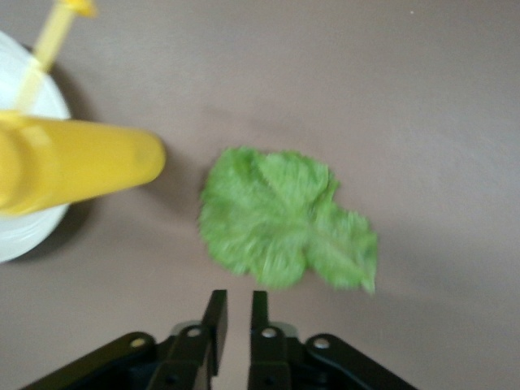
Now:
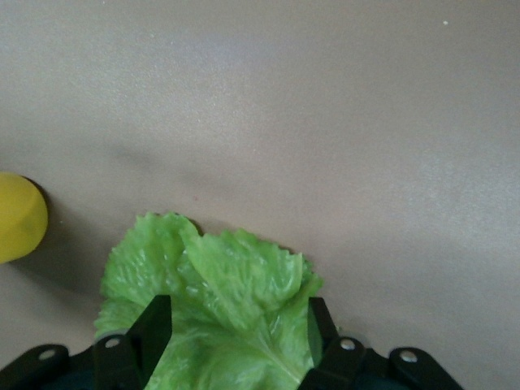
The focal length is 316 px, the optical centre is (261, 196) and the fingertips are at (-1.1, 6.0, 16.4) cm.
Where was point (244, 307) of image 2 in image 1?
[294, 197]
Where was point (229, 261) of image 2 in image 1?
[286, 167]
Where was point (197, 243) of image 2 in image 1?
[266, 159]
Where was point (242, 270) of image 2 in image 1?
[294, 172]
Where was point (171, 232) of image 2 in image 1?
[248, 156]
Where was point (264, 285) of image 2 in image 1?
[306, 182]
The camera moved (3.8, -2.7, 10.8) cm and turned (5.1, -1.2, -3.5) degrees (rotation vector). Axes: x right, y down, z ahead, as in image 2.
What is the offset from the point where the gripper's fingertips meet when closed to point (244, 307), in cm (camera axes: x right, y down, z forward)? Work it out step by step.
Match in image 1: (294, 197)
Lens distortion: small
With the camera's turn undone = (294, 197) rotated by (-5.1, 1.2, 3.5) degrees = (300, 227)
Parallax in y = 227 − 307 = -80 px
Pixels from centre = 227 − 196 = 31 px
Depth = (focal length × move down − pixels from centre × move ahead) / parallax = (316 × (-2.7) − 31 × 10.8) / (-80) = (-853.2 − 334.8) / (-80) = -1188 / (-80) = 14.8 cm
Right of the camera = (x − centre x) × depth / focal length = (244 − 261) × 14.8 / 316 = -0.8 cm
Down from the camera = (y − centre y) × depth / focal length = (307 − 196) × 14.8 / 316 = 5.2 cm
From the fingertips = (right, down, depth) − fingertips = (-0.8, 5.2, 14.8) − (-1.1, 6.0, 16.4) = (0.3, -0.8, -1.6) cm
If I closed now, would that point be between the fingertips? yes
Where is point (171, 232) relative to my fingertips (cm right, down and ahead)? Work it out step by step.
Match in image 1: (248, 156)
Lens distortion: small
With the camera's turn undone = (248, 156) rotated by (-5.1, 1.2, 3.5) degrees = (256, 184)
Parallax in x = 256 − 171 = 85 px
Pixels from centre = 256 − 261 = -5 px
Depth = (focal length × move right − pixels from centre × move ahead) / parallax = (316 × 3.8 − (-5) × 10.8) / 85 = (1200.8 − (-54)) / 85 = 1254.8 / 85 = 14.8 cm
Right of the camera = (x − centre x) × depth / focal length = (171 − 261) × 14.8 / 316 = -4.2 cm
Down from the camera = (y − centre y) × depth / focal length = (232 − 196) × 14.8 / 316 = 1.7 cm
From the fingertips = (right, down, depth) − fingertips = (-4.2, 1.7, 14.8) − (-1.1, 6.0, 16.4) = (-3.1, -4.3, -1.6) cm
If I closed now, would that point be between the fingertips? no
